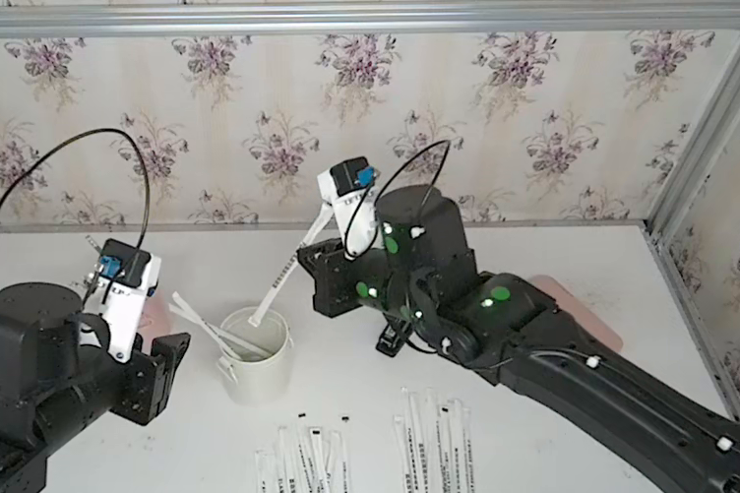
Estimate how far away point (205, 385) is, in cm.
102.3
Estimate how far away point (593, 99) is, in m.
1.10
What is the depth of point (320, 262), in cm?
68.1
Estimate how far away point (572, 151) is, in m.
1.18
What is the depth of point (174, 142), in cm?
115.0
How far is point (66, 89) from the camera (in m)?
1.08
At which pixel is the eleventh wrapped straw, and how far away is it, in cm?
(345, 453), 95.7 cm
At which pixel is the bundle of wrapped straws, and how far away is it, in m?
(239, 346), 0.970 m
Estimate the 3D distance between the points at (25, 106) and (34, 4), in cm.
16.4
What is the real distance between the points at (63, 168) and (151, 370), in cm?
69.3
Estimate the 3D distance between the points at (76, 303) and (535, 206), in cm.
96.7
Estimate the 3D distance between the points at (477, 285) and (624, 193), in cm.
77.9
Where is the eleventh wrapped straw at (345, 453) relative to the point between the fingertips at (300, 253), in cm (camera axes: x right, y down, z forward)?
6.1, 25.6, 16.9
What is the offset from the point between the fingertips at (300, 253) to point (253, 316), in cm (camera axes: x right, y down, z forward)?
-5.8, 7.2, 10.5
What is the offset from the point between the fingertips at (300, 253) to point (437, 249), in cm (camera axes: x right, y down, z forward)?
11.0, 0.9, -20.3
